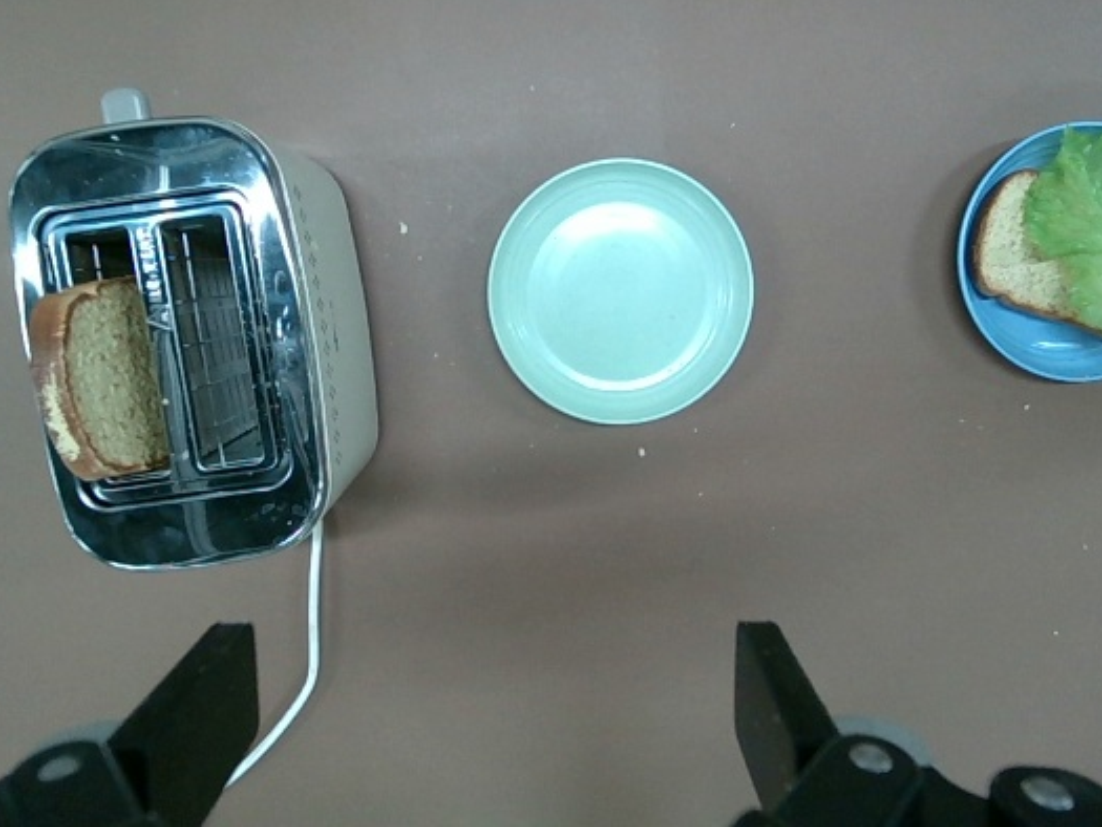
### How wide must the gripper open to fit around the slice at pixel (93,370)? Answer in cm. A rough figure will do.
Around 6 cm across.

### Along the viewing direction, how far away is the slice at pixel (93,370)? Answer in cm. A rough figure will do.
Looks like 42 cm.

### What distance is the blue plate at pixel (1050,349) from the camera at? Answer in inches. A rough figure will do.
About 25 in.

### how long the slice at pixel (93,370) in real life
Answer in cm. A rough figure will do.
I'd guess 10 cm.

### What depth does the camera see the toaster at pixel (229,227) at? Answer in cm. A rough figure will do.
I'd say 44 cm.

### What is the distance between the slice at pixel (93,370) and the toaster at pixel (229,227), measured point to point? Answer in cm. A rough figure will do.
10 cm or so.

